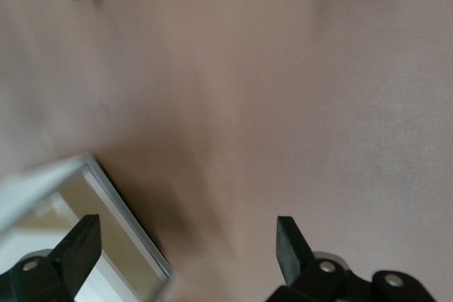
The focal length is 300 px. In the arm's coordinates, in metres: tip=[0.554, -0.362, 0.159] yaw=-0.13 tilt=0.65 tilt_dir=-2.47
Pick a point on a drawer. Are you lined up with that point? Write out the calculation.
Drawer: at (115, 220)
Where the gripper would land if lowered straight down: (275, 105)
Offset right in the image ≈ -0.237 m
Offset up in the image ≈ -0.260 m
Image right, in the arm's axes = (cos(yaw), sin(yaw)) = (cos(-0.13), sin(-0.13)) = (0.992, -0.130)
Image up, in the arm's axes = (-sin(yaw), cos(yaw)) = (0.130, 0.992)
Move = offset right × image right + offset up × image up = -0.237 × (0.992, -0.130) + (-0.260) × (0.130, 0.992) = (-0.269, -0.227) m
New position = tip + move = (0.554, -0.362) + (-0.269, -0.227) = (0.285, -0.589) m
Distance to move = √((-0.269)² + (-0.227)²) = 0.352 m
Lined up (within 0.02 m)? 0.352 ≥ 0.02, so no
